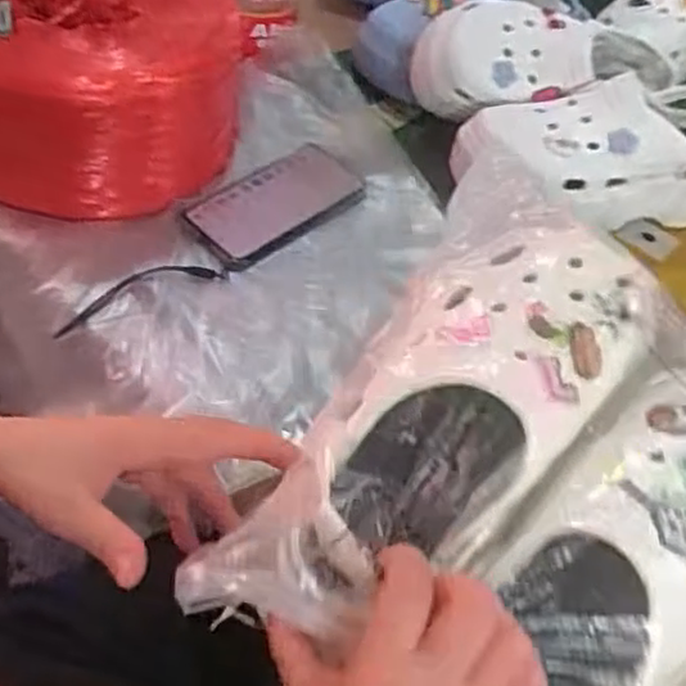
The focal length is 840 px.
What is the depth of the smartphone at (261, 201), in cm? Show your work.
Edges: (203, 245), (343, 161)
Physical span across the line of sight ≈ 14.2 cm
Span in pixels = sqrt((343 - 203)^2 + (245 - 161)^2) = 163 px
Depth = focal length * physical span / span in pixels = 840 * 14.2 / 163 = 73.2 cm
